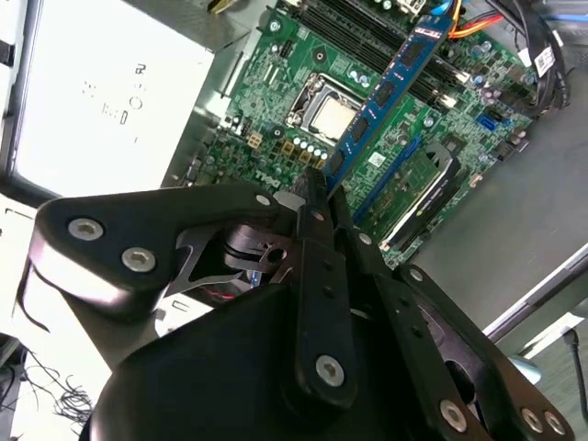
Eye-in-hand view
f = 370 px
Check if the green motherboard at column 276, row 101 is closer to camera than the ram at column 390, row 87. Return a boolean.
false
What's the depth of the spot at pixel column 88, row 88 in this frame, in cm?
roughly 17.9 centimetres
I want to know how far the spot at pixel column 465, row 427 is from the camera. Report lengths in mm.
roughly 67 millimetres
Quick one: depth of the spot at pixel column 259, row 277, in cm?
roughly 12.0 centimetres
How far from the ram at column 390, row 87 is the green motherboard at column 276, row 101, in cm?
roughly 18.5 centimetres
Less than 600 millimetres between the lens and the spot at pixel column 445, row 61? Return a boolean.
true
